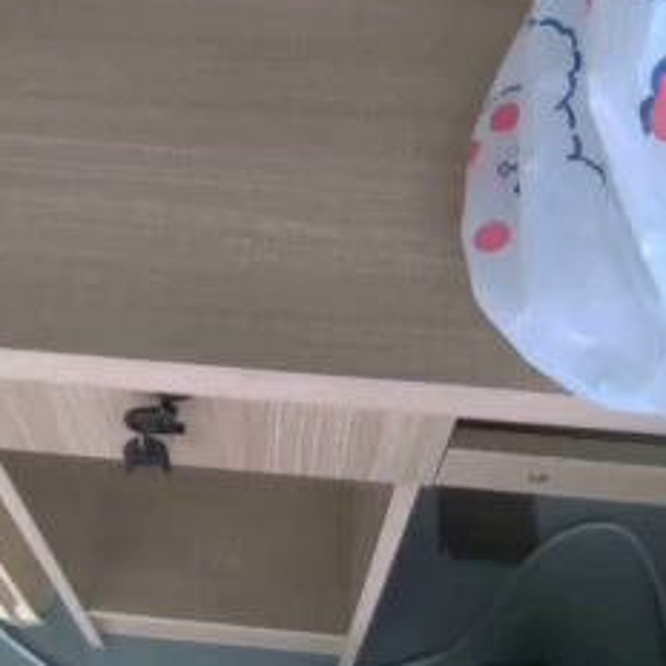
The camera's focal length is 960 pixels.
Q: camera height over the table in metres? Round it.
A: About 0.38 m.
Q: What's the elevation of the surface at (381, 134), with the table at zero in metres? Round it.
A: About 0.00 m.
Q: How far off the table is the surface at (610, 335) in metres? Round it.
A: About 0.05 m.
